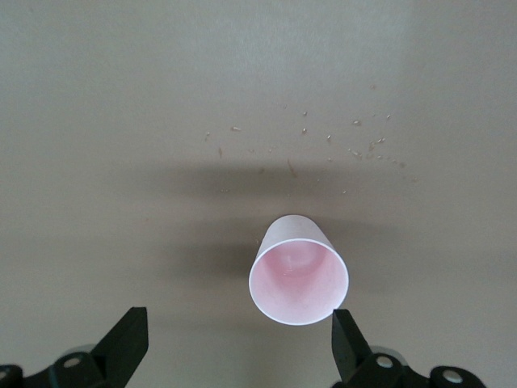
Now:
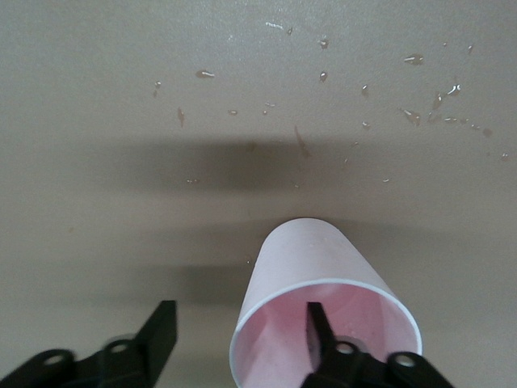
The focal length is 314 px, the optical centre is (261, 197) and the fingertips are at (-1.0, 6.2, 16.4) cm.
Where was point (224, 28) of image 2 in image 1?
[246, 104]
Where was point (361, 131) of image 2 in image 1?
[327, 163]
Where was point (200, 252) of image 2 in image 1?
[228, 235]
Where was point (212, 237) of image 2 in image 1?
[235, 226]
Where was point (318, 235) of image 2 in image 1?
[299, 222]
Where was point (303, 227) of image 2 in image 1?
[291, 219]
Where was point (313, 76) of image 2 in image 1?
[298, 131]
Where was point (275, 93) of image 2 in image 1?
[276, 140]
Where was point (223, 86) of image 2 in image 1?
[246, 135]
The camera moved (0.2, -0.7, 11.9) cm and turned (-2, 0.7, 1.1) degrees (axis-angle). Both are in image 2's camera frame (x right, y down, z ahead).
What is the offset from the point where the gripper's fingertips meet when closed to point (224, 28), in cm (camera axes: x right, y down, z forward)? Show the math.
Match in image 1: (246, 104)
Lens distortion: small
Without the rotation = (246, 104) rotated by (2, -0.7, -1.1) degrees = (240, 92)
Shift in y = 92 - 28 = 64 px
Pixels from centre = 92 - 197 = -105 px
Depth = (focal length × move down - pixels from centre × move ahead) / shift = (314 × (-0.7) - (-105) × 11.9) / 64 = (-219.8 - (-1249.5)) / 64 = 1029.7 / 64 = 16.1 cm
Right of the camera = (x - centre x) × depth / focal length = (224 - 261) × 16.1 / 314 = -1.9 cm
Down from the camera = (y - centre y) × depth / focal length = (28 - 197) × 16.1 / 314 = -8.7 cm
Offset = (right, down, depth) - fingertips = (-1.9, -8.7, 16.1) - (-1.0, 6.2, 16.4) = (-0.9, -14.9, -0.3) cm
Between the fingers? no
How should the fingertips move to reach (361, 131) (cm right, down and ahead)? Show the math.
Match in image 1: (327, 163)
Lens distortion: small
Without the rotation = (327, 163) rotated by (2, -0.7, -1.1) degrees = (323, 151)
Shift in x = 323 - 361 = -38 px
Pixels from centre = 323 - 261 = 62 px
Depth = (focal length × move right - pixels from centre × move ahead) / shift = (314 × 0.2 - 62 × 11.9) / (-38) = (62.8 - 737.8) / (-38) = -675 / (-38) = 17.8 cm
Right of the camera = (x - centre x) × depth / focal length = (361 - 261) × 17.8 / 314 = 5.7 cm
Down from the camera = (y - centre y) × depth / focal length = (131 - 197) × 17.8 / 314 = -3.7 cm
Offset = (right, down, depth) - fingertips = (5.7, -3.7, 17.8) - (-1.0, 6.2, 16.4) = (6.7, -9.9, 1.4) cm
Between the fingers? no
